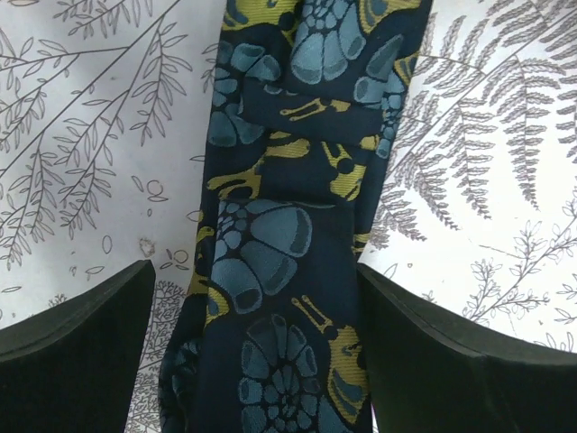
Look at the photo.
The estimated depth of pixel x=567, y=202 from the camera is 6.1 in.
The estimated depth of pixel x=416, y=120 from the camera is 5.7 in.
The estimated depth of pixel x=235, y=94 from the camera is 5.1 in.
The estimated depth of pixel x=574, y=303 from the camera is 6.4 in.
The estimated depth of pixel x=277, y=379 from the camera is 4.3 in.
